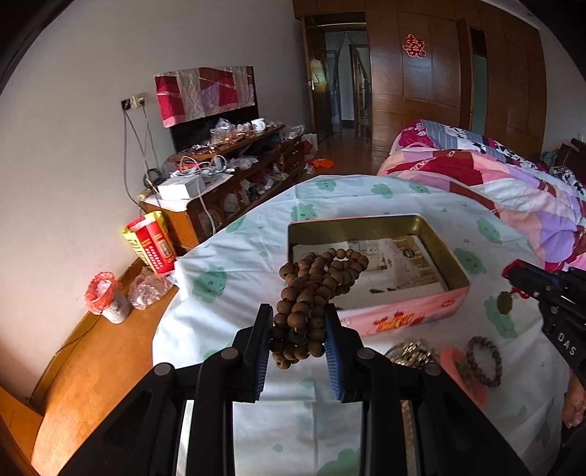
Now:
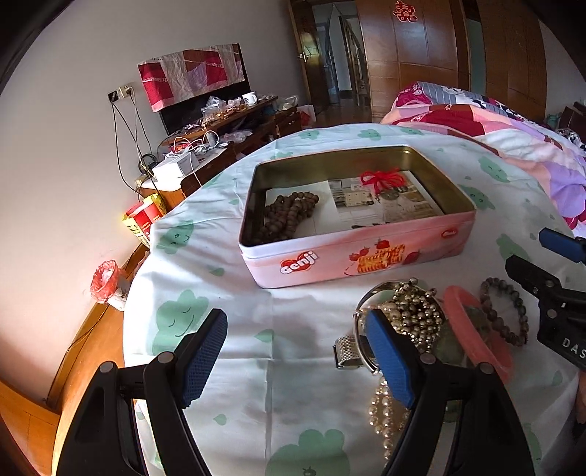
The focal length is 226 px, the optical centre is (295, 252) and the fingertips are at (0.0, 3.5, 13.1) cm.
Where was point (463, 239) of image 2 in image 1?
[458, 305]
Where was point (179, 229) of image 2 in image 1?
[211, 276]
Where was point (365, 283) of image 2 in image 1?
[381, 341]
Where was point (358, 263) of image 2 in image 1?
[378, 326]
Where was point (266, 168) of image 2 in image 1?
[296, 227]
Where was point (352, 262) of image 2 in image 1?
[374, 325]
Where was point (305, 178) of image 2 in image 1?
[328, 238]
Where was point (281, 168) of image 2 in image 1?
[309, 228]
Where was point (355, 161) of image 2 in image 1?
[373, 226]
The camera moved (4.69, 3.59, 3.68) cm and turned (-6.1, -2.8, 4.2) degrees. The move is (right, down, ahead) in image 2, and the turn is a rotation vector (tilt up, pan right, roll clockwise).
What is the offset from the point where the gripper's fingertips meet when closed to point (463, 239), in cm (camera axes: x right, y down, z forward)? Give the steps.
In image 1: (458, 305)
Lens distortion: too large to triangulate
Depth ≈ 15.3 cm
Right of the camera ≈ 14.4 cm
Down from the camera ≈ -1.1 cm
Offset = (right, down, depth) − fingertips = (14.4, -1.1, 15.3) − (0.0, 3.5, 13.1) = (14.4, -4.6, 2.2) cm
Would the fingertips close on that exact spot? no
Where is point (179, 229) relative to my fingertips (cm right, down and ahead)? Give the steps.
In image 1: (211, 276)
Lens distortion: too large to triangulate
Depth ≈ 24.5 cm
Right of the camera ≈ -14.0 cm
Down from the camera ≈ -2.7 cm
Offset = (right, down, depth) − fingertips = (-14.0, -2.7, 24.5) − (0.0, 3.5, 13.1) = (-14.0, -6.2, 11.4) cm
Would the fingertips close on that exact spot? no
